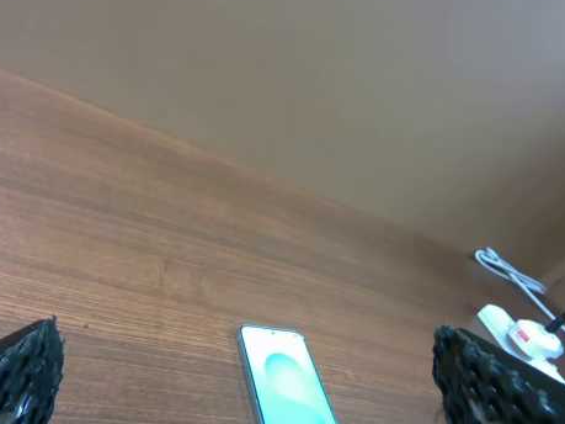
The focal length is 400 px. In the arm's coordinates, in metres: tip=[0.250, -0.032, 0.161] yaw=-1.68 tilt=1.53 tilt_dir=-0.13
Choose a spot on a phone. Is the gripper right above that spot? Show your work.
Phone: pixel (284, 381)
Spot straight below the gripper: below the image
Offset right in the image ≈ 0.116 m
Offset up in the image ≈ 0.146 m
Image right, in the arm's axes = (cos(yaw), sin(yaw)) = (cos(-1.68), sin(-1.68)) = (-0.109, -0.994)
Image up, in the arm's axes = (-sin(yaw), cos(yaw)) = (0.994, -0.109)
Move = offset right × image right + offset up × image up = 0.116 × (-0.109, -0.994) + 0.146 × (0.994, -0.109) = (0.132, -0.131) m
Target = tip + move = (0.250, -0.032) + (0.132, -0.131) = (0.382, -0.163) m
Distance to move = √(0.132² + (-0.131)²) = 0.186 m
Lined up (within 0.02 m)? 0.186 ≥ 0.02, so no
